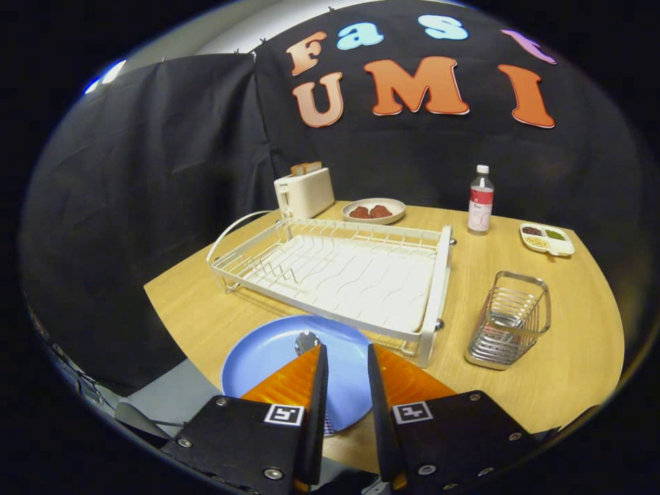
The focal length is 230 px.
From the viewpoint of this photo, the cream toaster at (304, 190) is 660mm away.
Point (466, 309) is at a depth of 270mm.
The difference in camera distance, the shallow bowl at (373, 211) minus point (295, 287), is 270mm.
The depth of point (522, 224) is 433mm.
